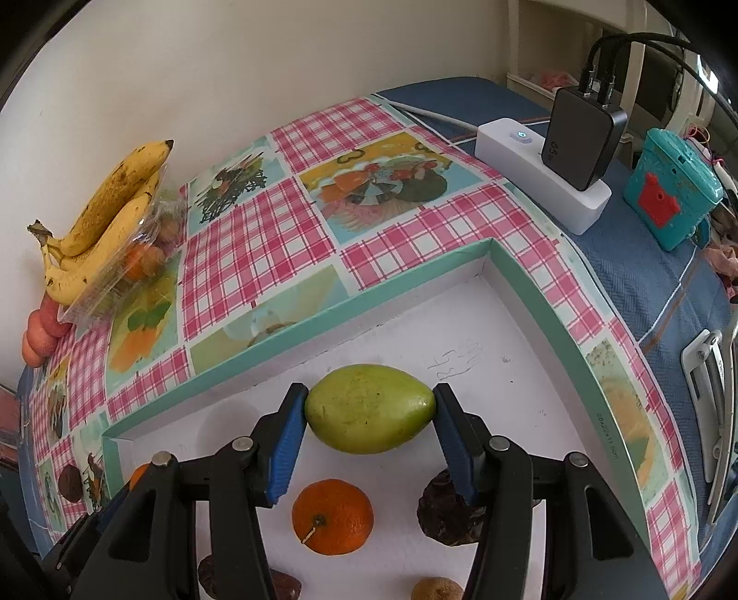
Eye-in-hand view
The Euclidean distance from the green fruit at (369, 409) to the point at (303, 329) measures 4.7 cm.
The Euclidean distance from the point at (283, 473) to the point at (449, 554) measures 8.7 cm.
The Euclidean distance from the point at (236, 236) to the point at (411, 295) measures 14.2 cm.
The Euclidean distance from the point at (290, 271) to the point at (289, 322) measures 3.2 cm.
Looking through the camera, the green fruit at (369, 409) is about 9.4 cm away.
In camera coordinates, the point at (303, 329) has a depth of 12.2 cm.
